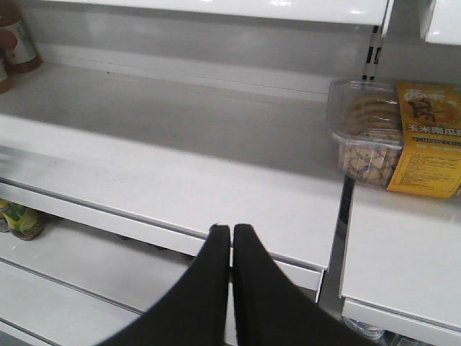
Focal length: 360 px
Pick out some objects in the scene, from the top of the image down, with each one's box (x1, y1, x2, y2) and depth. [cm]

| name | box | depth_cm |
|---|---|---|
| brown jar | [0, 0, 42, 73] | 81.6 |
| brown jar | [0, 57, 12, 94] | 76.0 |
| clear plastic lid | [327, 80, 403, 150] | 46.2 |
| clear plastic food container | [327, 80, 403, 187] | 45.4 |
| green yellow jar | [0, 199, 43, 241] | 78.5 |

